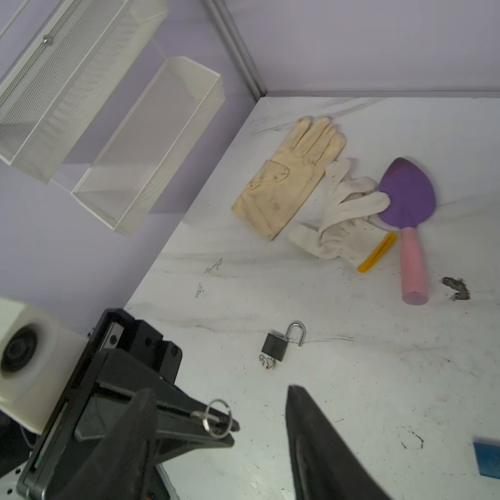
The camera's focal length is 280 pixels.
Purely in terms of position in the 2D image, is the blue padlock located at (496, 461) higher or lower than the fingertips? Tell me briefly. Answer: The blue padlock located at (496, 461) is lower in the 2D image.
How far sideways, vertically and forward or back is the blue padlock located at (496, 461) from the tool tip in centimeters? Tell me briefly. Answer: 25.7 centimetres right, 19.6 centimetres down and 8.0 centimetres forward.
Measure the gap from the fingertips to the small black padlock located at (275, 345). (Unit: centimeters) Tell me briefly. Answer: It measures 34.8 centimetres.
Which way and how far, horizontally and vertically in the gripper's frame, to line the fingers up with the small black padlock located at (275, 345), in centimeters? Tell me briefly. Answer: Move 8.9 centimetres right and 22.9 centimetres down.
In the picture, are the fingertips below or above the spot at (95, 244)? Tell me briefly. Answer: The fingertips appear below the spot at (95, 244) in the picture.
